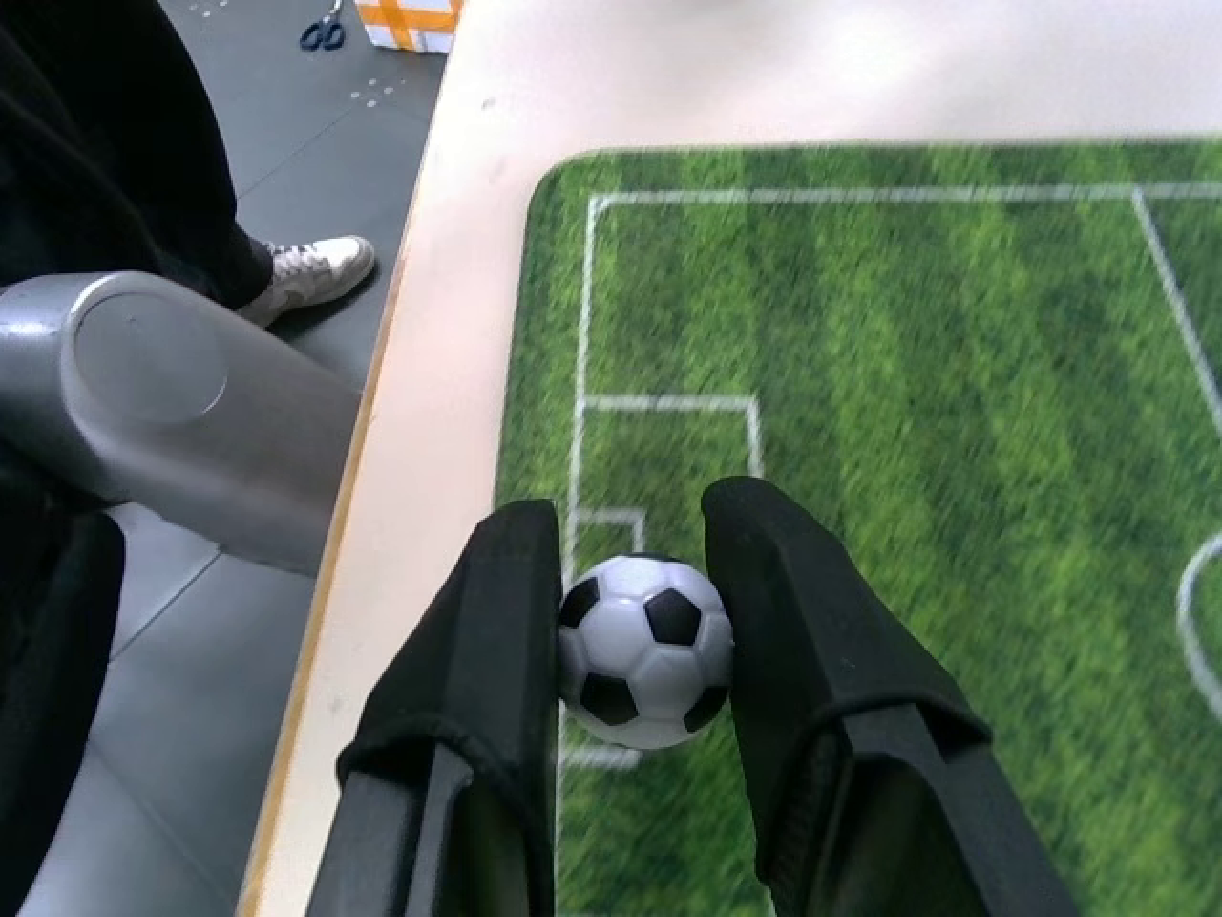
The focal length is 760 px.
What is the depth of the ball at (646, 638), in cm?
8.2
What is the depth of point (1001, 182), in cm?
15.5
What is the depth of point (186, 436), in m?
0.29
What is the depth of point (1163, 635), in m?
0.11
